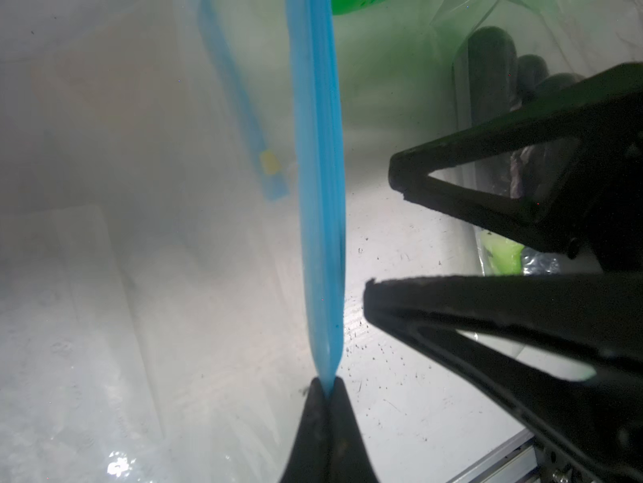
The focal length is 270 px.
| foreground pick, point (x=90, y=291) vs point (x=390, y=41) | point (x=90, y=291) |
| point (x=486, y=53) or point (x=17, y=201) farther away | point (x=486, y=53) |
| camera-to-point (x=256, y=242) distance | 177 mm |
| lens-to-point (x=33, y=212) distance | 145 mm |
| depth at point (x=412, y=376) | 218 mm |
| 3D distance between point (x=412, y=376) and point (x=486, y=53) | 223 mm |
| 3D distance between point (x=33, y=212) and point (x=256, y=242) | 116 mm |
